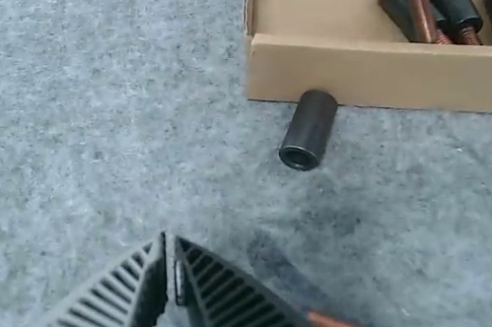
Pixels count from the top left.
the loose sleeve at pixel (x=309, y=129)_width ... 2cm
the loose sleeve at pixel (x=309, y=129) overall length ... 4cm
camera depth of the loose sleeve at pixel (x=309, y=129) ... 19cm
